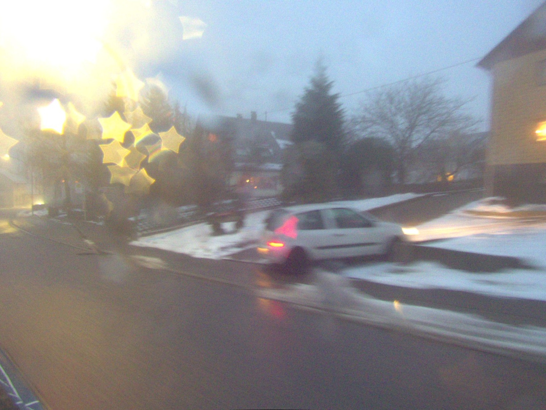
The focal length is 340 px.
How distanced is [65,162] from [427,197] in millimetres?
35721

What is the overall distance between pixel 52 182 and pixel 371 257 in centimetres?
4476

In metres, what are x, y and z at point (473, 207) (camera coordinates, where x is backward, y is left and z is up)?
(-14.59, -8.61, -0.11)

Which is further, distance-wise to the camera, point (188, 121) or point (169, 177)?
point (169, 177)

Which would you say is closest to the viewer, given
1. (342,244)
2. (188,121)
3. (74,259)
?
(188,121)

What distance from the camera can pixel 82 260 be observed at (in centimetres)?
1005

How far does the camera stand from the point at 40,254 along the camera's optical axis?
1167 centimetres

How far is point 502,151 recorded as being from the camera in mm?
18481

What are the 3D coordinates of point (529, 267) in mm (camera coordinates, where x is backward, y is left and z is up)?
(-5461, -4125, -980)

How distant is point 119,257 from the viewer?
33.6 ft

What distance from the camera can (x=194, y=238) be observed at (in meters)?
12.7

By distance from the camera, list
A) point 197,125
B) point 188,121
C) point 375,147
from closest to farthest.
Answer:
point 188,121, point 197,125, point 375,147

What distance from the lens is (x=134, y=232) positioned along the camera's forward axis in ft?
46.0

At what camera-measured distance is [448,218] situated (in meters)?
13.2

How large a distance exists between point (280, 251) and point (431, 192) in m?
18.7

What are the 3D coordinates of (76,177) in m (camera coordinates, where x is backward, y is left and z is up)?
(-38.36, 22.06, 2.97)

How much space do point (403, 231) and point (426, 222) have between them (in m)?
5.81

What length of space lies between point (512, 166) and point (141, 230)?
61.8ft

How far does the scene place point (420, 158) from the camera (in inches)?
891

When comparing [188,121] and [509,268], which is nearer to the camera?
[188,121]

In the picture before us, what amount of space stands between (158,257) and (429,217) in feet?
35.5

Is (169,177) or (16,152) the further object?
(16,152)

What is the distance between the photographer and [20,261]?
9943mm
